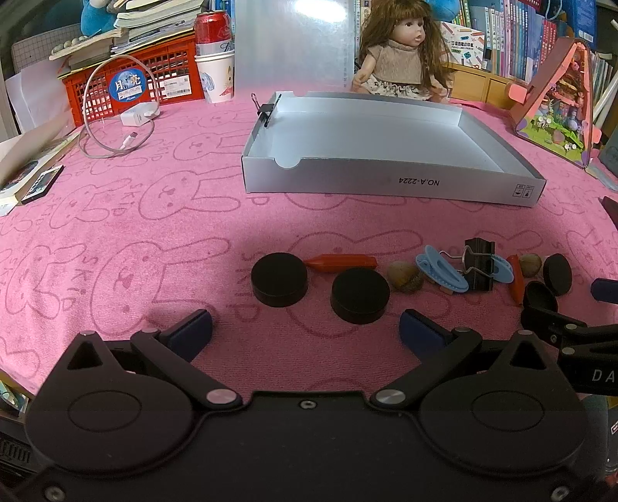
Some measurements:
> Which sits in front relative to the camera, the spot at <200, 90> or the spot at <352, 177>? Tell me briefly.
The spot at <352, 177> is the nearer one.
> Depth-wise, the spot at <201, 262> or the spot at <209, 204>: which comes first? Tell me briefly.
That's the spot at <201, 262>.
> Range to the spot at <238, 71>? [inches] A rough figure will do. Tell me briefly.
The camera is 18 inches from the spot at <238, 71>.
